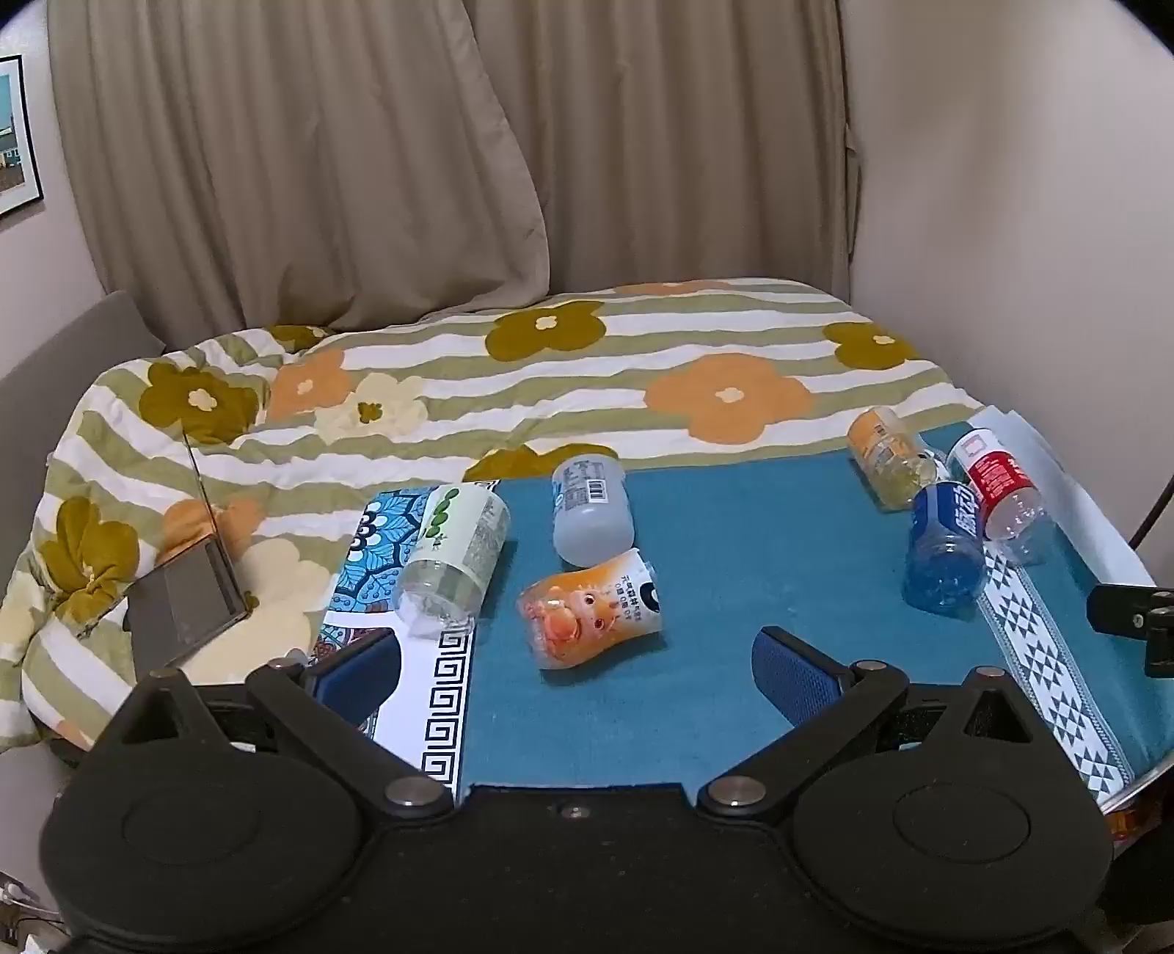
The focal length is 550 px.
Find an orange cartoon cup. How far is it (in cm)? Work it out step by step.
Location: (591, 609)
Endpoints: (529, 633), (656, 589)
Apparent span = sqrt((656 - 529)^2 + (633 - 589)^2) = 134 px
Real span: about 8.3 cm
Distance = focal length * real span / apparent span = 550 * 8.3 / 134 = 34.1 cm
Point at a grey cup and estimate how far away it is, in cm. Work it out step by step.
Location: (593, 509)
Endpoints: (553, 514), (630, 506)
Apparent span = sqrt((630 - 553)^2 + (514 - 506)^2) = 77 px
Real span: about 5.7 cm
Distance = focal length * real span / apparent span = 550 * 5.7 / 77 = 40.7 cm
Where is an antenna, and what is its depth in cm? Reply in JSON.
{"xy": [199, 478], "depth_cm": 81.8}
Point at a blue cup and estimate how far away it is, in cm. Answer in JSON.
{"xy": [944, 547], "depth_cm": 31.8}
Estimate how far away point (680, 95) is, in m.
1.110
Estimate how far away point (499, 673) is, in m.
0.365
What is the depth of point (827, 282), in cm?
139.2
